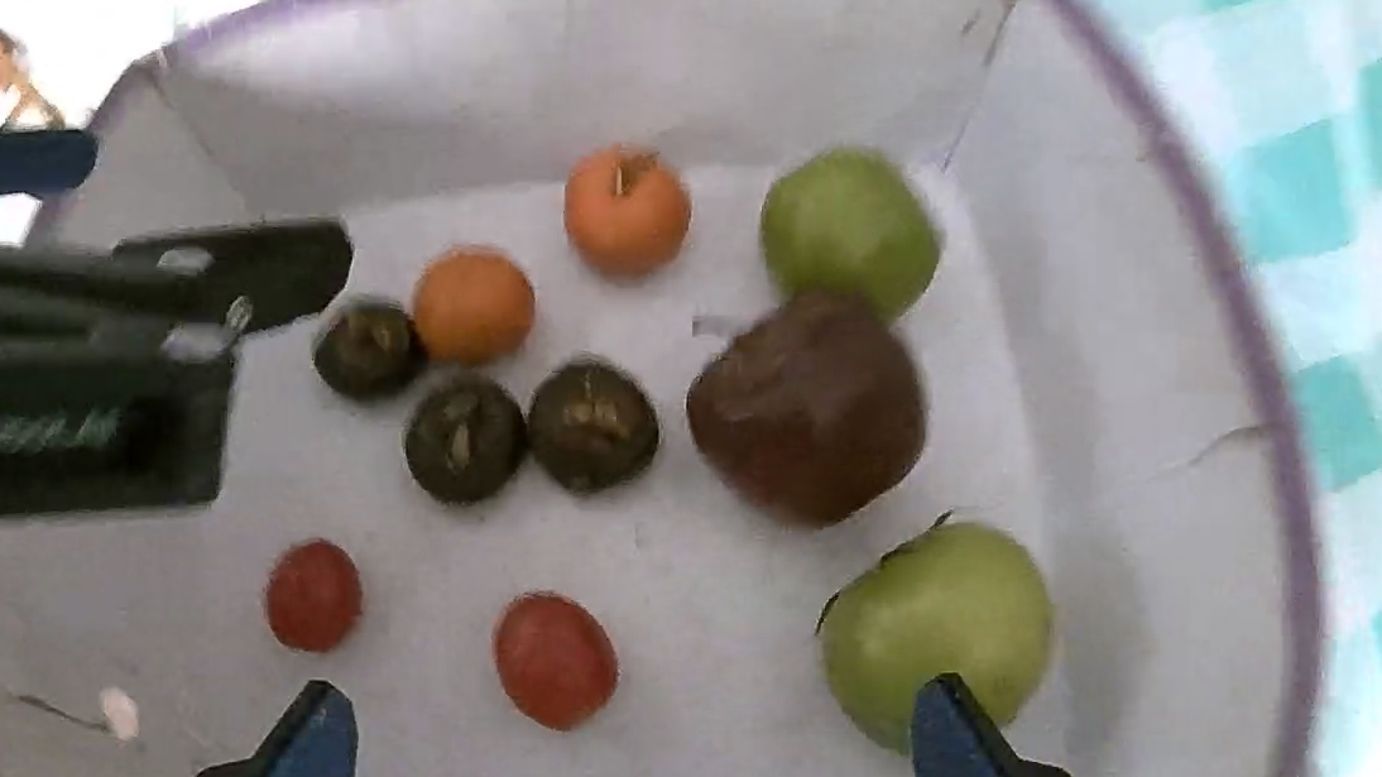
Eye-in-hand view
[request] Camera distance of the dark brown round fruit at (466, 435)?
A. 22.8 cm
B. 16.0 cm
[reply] A
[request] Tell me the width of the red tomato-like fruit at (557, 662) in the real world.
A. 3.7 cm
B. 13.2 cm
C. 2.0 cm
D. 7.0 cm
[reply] A
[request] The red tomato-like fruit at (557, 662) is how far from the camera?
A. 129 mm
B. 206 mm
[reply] B
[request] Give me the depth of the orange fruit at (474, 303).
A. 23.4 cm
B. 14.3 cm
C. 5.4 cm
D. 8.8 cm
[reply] A
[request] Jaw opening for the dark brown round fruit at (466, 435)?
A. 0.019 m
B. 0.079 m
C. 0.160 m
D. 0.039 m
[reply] D
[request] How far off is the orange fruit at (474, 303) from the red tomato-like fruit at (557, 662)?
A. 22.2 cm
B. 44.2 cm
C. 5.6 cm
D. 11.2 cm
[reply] D
